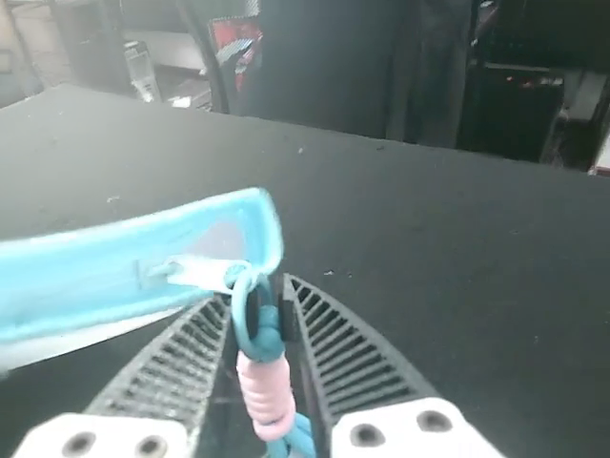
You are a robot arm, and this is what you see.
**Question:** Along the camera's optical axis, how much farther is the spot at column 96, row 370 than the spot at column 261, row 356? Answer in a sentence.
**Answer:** Measured from the camera, the spot at column 96, row 370 sits behind the spot at column 261, row 356 by 6.5 inches.

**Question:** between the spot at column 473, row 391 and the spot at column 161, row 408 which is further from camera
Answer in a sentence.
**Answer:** Of the pair the spot at column 473, row 391 and the spot at column 161, row 408, the one farther out is the spot at column 473, row 391.

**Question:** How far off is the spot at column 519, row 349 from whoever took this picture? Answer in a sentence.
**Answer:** The spot at column 519, row 349 has a depth from the camera of 10.4 inches.

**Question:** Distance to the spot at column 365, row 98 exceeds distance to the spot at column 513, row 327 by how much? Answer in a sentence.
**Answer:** The camera's distance to the spot at column 365, row 98 is greater than its distance to the spot at column 513, row 327 by 16.8 inches.

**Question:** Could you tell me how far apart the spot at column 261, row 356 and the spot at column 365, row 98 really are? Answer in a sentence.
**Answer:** The spot at column 261, row 356 and the spot at column 365, row 98 sit about 25.3 inches from each other.

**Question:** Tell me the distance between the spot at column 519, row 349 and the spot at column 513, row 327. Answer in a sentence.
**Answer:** The 3D distance between the spot at column 519, row 349 and the spot at column 513, row 327 comes to 0.7 inches.

